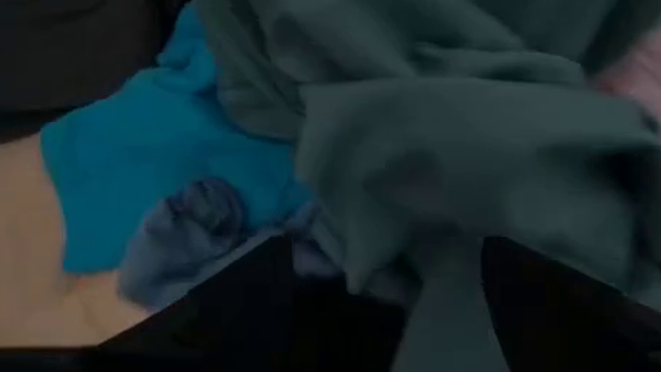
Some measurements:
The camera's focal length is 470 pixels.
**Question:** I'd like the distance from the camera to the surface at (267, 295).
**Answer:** 8.3 cm or so.

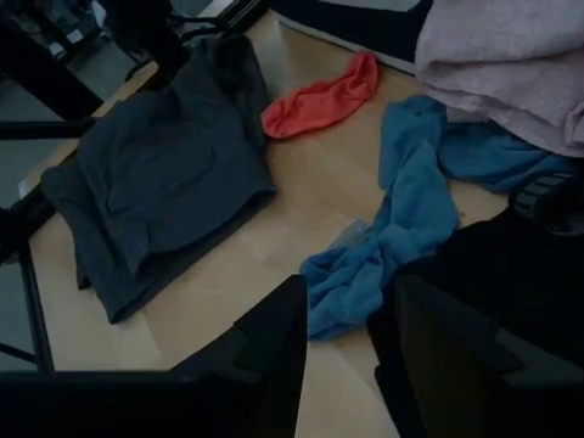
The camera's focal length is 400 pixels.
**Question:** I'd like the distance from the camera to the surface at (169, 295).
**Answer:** 42.0 cm or so.

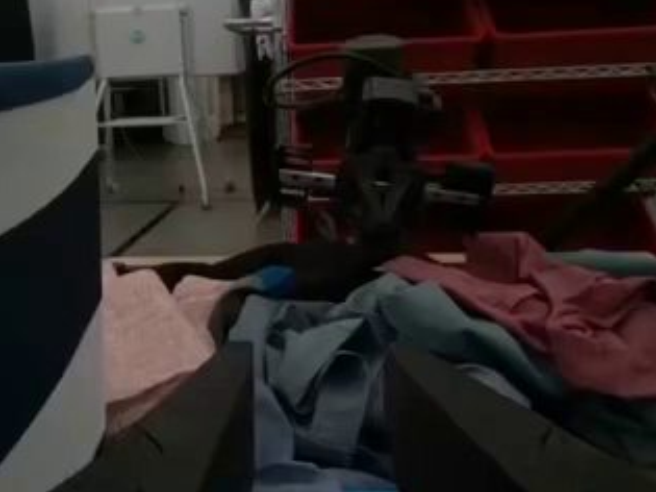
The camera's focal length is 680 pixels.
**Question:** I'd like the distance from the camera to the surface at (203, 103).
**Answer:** 610.8 cm or so.

